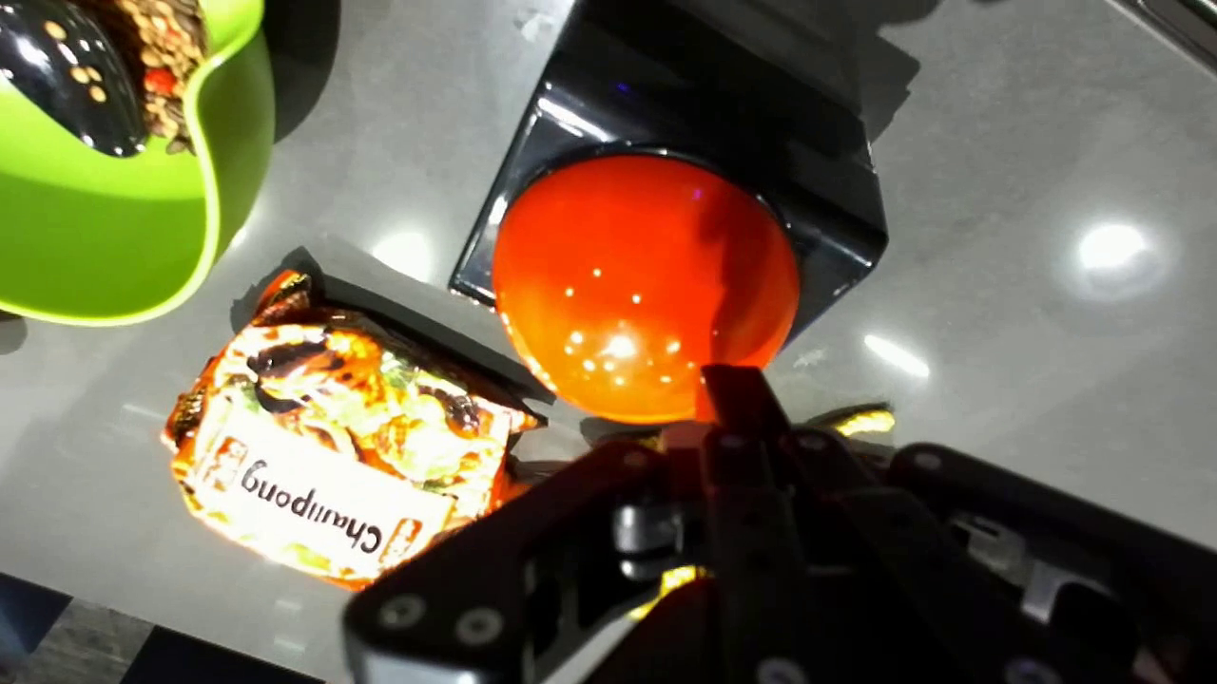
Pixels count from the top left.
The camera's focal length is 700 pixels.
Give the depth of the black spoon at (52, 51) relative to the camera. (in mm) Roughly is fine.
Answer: 251 millimetres
